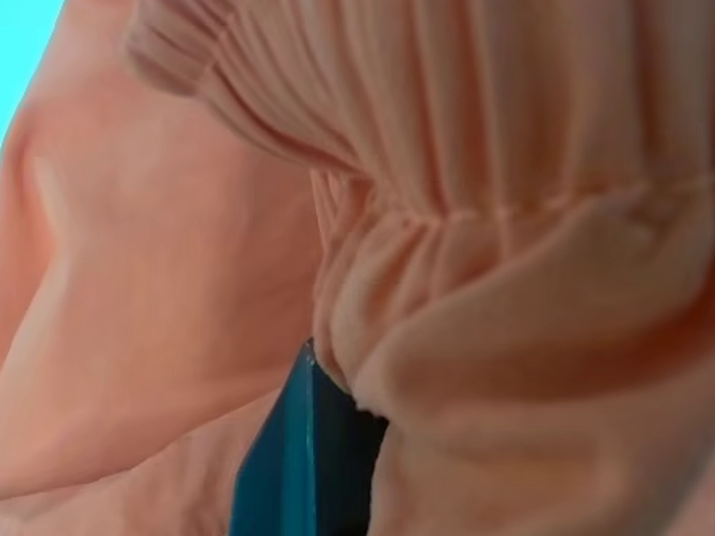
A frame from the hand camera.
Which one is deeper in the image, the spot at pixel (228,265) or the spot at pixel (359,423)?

spot at pixel (228,265)

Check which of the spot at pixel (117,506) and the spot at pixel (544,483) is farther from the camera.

spot at pixel (117,506)

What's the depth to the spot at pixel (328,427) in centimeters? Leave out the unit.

6.9

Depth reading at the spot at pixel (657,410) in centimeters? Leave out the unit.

7.4

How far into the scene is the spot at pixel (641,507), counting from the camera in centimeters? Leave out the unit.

6.7

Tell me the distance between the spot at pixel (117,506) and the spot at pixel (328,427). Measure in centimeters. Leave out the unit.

6.0

